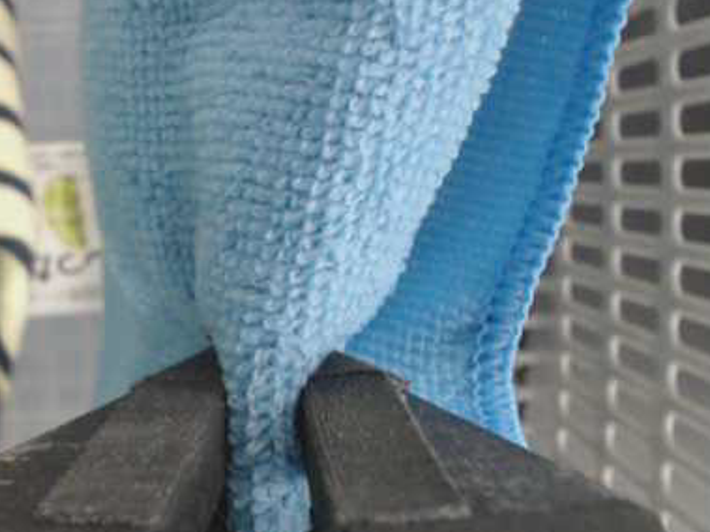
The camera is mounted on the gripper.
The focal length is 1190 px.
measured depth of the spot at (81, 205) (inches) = 15.1
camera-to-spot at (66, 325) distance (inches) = 15.3
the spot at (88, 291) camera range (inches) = 15.2
